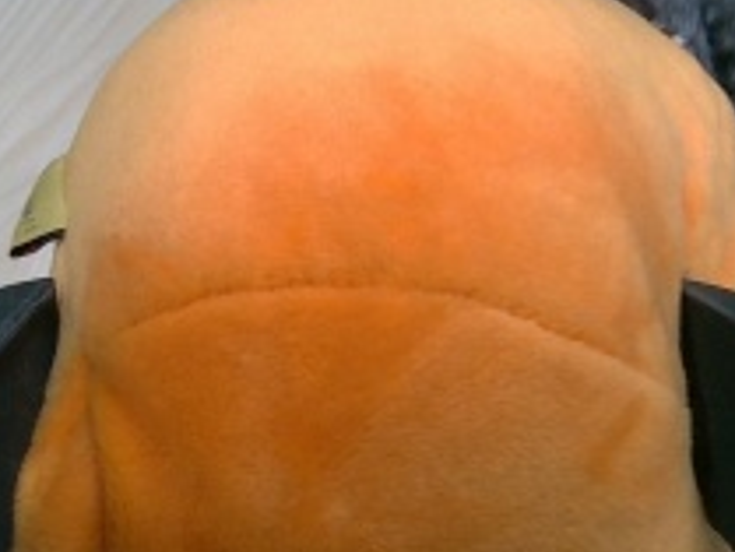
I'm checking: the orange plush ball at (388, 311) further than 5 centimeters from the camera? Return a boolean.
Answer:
True
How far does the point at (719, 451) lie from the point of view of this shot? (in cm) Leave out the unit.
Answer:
8.1
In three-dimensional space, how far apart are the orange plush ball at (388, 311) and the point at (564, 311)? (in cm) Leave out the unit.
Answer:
1.6
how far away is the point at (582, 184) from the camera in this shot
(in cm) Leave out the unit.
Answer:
7.4
